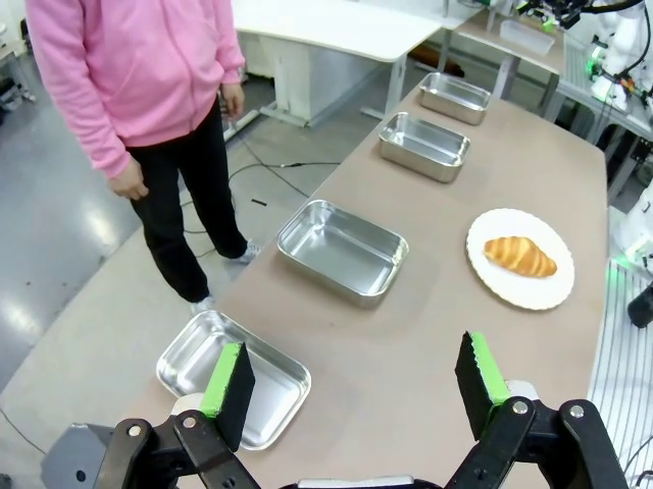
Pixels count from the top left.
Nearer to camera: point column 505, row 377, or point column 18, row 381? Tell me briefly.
It's point column 505, row 377.
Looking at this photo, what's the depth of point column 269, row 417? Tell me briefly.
Around 45.7 cm.
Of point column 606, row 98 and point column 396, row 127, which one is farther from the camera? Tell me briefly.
Point column 606, row 98, it's more distant.
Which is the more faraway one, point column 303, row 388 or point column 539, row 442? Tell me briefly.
That's point column 303, row 388.
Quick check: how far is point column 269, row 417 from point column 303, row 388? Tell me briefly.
Just about 6.2 cm.
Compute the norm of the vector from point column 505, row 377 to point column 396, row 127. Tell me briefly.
Roughly 57.6 cm in a straight line.
